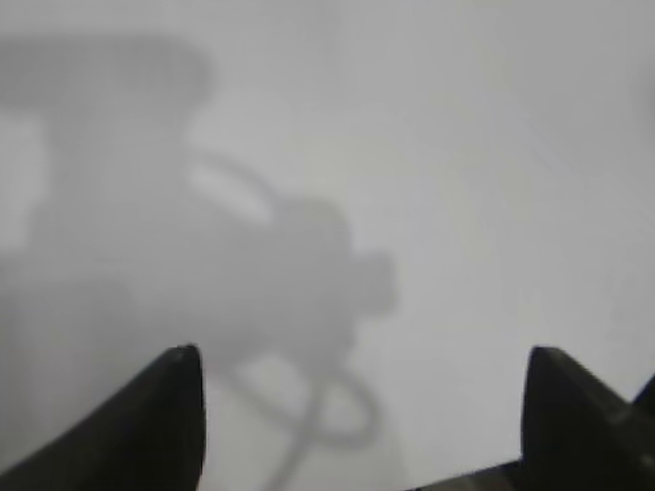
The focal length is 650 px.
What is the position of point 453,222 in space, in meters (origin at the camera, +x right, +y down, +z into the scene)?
(0.045, -0.008, 0.235)

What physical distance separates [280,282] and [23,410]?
0.098m

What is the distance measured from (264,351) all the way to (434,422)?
0.212 ft

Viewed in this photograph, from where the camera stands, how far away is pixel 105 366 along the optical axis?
235 millimetres

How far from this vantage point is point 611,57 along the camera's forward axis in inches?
9.29

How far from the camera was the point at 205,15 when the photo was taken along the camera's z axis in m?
0.241

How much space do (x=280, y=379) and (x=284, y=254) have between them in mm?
44

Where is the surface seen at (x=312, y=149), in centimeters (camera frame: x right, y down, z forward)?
(-0.6, -3.5, 23.7)

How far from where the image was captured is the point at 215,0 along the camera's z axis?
0.791ft

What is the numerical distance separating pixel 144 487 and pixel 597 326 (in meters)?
0.185

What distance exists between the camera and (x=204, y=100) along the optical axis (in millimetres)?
239

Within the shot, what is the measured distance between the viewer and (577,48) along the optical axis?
0.236 m

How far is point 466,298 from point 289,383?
0.228ft

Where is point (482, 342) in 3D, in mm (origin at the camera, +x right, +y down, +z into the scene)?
(55, 34, 232)

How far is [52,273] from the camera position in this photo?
23.7 cm

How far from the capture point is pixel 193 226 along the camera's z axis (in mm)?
237

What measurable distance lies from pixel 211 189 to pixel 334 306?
61 millimetres

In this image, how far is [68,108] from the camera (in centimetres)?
24.0
